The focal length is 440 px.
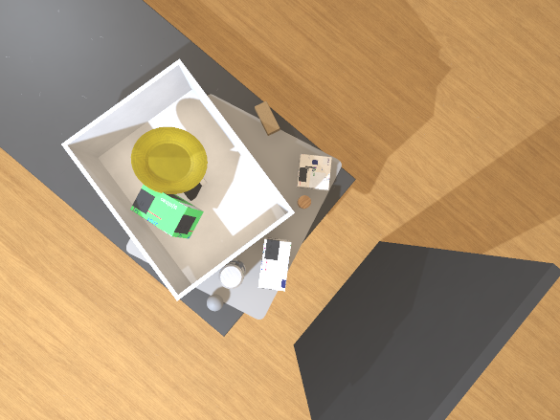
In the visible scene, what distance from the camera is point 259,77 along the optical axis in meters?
1.73

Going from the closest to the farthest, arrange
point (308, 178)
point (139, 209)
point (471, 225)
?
1. point (139, 209)
2. point (308, 178)
3. point (471, 225)

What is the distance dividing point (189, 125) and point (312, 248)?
2.665ft

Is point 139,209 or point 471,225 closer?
point 139,209

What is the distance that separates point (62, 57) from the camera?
1073 mm

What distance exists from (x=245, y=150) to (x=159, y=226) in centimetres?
23.9

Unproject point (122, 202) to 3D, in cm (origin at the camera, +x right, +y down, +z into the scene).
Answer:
(-35.6, -1.7, 98.5)

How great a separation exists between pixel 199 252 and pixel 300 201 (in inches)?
10.72

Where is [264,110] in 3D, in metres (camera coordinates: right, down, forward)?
(-0.037, -0.240, 1.058)

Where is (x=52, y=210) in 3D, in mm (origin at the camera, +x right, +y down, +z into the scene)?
(-880, 4, 1685)

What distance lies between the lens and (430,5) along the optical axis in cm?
176.7

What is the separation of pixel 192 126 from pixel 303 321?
94.7 centimetres

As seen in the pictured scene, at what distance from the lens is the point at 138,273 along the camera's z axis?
1.69m

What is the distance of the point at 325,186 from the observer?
105.3 centimetres

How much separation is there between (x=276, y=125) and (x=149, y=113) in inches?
11.83

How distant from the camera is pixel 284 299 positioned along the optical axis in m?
1.70

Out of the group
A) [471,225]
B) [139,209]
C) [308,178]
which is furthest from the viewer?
[471,225]

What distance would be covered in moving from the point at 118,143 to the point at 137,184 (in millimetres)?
109

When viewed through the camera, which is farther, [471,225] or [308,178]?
[471,225]

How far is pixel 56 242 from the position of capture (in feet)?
5.52

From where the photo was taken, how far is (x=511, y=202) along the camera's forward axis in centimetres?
174.8

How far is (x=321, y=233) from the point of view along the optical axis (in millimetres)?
1718
